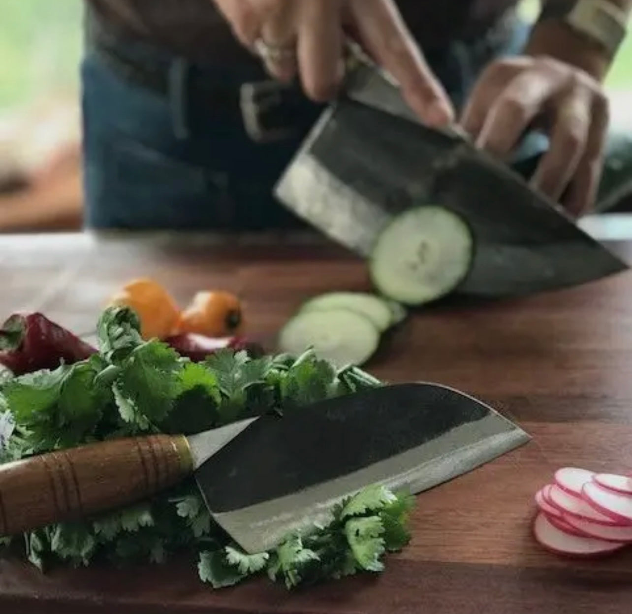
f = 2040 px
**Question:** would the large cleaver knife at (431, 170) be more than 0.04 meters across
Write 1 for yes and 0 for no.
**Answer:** 1

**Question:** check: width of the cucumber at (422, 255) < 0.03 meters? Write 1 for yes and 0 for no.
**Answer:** 0

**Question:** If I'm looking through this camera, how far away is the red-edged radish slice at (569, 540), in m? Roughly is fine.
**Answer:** 0.86 meters

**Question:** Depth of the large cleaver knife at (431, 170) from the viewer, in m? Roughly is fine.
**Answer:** 1.12 meters

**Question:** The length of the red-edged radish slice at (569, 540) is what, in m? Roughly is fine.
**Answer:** 0.04 meters

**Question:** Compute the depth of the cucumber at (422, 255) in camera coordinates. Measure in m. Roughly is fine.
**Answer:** 1.11 meters

